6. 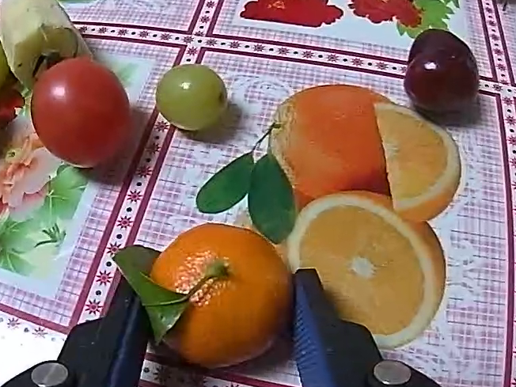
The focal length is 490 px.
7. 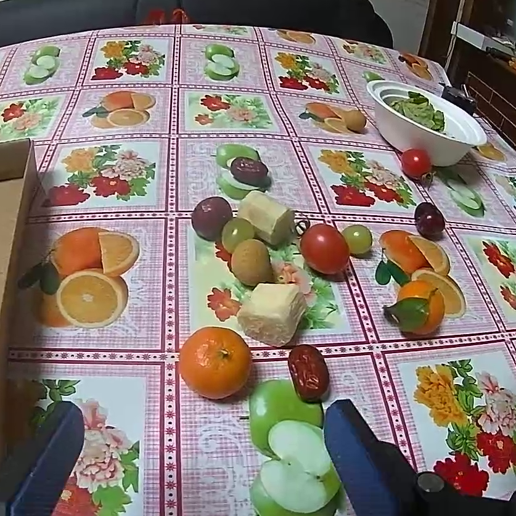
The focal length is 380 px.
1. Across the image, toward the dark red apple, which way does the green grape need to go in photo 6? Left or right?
right
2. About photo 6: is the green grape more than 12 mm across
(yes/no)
yes
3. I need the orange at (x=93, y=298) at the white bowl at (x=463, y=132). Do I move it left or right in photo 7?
right
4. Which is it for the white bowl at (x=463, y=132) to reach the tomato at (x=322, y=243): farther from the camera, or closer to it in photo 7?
closer
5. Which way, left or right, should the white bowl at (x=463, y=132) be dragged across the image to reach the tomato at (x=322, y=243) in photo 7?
left
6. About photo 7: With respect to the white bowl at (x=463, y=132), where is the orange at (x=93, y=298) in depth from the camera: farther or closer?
closer
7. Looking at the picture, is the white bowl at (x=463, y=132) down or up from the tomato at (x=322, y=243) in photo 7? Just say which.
up
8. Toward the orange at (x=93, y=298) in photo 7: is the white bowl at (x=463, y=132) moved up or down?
down
